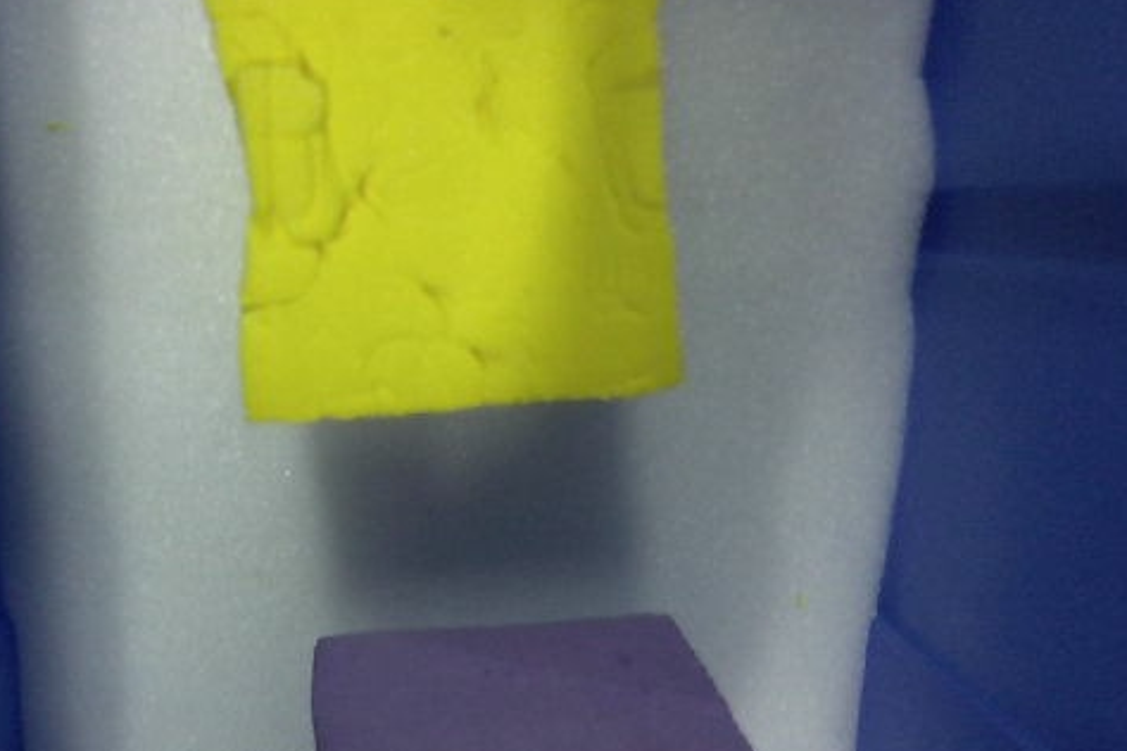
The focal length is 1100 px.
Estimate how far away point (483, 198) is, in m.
0.142
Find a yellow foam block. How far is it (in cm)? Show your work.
Pixel: (441, 74)
Edge pixels: (248, 174), (661, 141)
Apparent size = √((661 − 248)² + (174 − 141)²) = 414 px
Actual size ≈ 5.3 cm
Depth = focal length × actual size ÷ apparent size = 1100 × 5.3 ÷ 414 = 14.1 cm
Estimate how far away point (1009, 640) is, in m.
0.177
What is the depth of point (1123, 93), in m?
0.152
